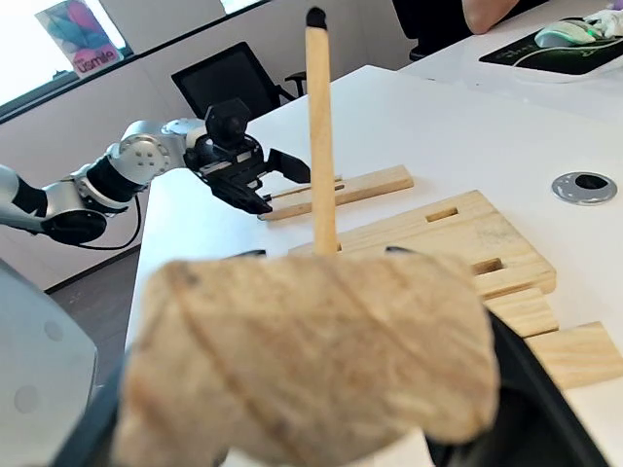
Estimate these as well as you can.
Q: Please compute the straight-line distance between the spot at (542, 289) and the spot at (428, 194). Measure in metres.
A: About 0.190 m apart.
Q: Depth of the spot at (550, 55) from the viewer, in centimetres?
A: I'd estimate 57.7 cm.
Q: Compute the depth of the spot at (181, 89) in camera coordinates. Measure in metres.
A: Close to 1.349 m.
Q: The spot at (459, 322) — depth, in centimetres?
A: Roughly 6.1 cm.
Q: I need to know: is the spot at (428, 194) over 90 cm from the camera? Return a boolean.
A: false
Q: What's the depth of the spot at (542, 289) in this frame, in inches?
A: The depth is 9.8 in.
